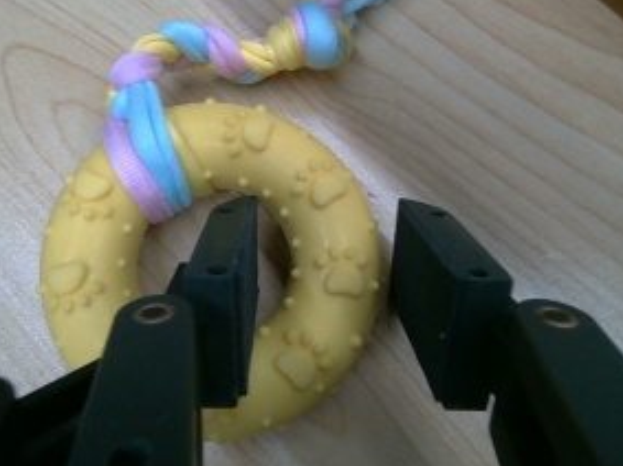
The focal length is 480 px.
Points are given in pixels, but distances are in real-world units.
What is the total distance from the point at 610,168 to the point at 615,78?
25mm

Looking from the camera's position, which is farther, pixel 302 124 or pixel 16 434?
pixel 302 124

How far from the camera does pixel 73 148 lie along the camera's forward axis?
114mm

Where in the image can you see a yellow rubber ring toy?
(86,231)

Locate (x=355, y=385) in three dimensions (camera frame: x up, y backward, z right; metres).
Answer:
(-0.034, -0.107, 0.010)

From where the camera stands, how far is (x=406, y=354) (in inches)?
4.31

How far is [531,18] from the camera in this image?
12.8cm

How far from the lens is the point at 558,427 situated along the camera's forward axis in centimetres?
5.5

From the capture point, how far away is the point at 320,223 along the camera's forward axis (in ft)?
0.288

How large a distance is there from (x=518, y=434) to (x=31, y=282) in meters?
0.102

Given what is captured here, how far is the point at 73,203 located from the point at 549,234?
10.7 cm

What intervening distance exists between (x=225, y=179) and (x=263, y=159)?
10 mm

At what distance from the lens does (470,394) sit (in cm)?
7.8

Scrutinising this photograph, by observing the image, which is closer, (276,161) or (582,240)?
(276,161)

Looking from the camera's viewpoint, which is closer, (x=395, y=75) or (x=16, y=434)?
(x=16, y=434)

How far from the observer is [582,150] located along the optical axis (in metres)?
0.122

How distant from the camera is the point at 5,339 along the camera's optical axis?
0.104 meters

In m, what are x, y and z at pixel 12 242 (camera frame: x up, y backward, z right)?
(-0.002, -0.108, -0.070)
